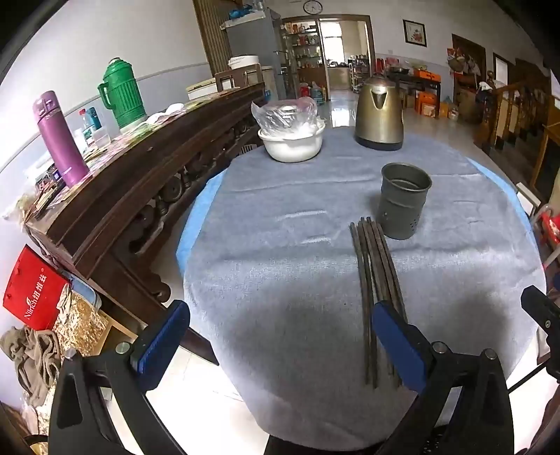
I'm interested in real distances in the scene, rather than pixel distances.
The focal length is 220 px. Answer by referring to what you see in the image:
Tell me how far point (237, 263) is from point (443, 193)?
0.42m

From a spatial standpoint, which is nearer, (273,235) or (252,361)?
(252,361)

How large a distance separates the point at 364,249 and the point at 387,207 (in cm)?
6.2

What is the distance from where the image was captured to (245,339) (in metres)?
0.21

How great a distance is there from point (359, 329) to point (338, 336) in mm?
24

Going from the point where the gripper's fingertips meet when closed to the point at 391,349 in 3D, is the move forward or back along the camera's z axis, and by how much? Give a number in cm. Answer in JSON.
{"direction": "back", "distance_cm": 5.1}

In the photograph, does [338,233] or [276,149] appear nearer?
[338,233]

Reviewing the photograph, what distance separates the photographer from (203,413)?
0.58 meters

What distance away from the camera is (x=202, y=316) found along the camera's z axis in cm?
23.4

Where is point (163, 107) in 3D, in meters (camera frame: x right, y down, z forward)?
(-1.031, -1.176, 1.435)

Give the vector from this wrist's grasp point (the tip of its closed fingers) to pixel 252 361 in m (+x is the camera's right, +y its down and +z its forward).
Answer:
(-0.027, 0.088, 0.062)

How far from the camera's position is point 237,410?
59.0 cm

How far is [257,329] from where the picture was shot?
217mm

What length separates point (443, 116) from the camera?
2.82m

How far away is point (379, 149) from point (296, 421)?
1.936 feet

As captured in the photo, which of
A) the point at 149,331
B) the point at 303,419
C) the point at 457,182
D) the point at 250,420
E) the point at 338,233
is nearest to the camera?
the point at 149,331

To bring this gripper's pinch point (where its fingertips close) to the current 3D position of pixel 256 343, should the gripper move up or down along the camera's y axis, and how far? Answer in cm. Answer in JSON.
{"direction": "down", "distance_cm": 7.3}

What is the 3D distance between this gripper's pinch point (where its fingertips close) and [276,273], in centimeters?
13.7

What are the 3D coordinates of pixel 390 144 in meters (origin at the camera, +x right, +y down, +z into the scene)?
(0.283, -0.246, 0.458)

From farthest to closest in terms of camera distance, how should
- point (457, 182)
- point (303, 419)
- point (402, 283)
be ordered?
point (457, 182), point (402, 283), point (303, 419)

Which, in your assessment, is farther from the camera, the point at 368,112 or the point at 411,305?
the point at 368,112

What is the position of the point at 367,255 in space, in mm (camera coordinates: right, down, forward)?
(111, 19, 256)

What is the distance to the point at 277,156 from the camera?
0.47 meters

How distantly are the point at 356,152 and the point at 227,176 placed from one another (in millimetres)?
328

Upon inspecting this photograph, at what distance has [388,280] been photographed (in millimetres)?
220

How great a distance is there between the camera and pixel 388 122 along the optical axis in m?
0.40

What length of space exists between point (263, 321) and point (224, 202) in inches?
9.89
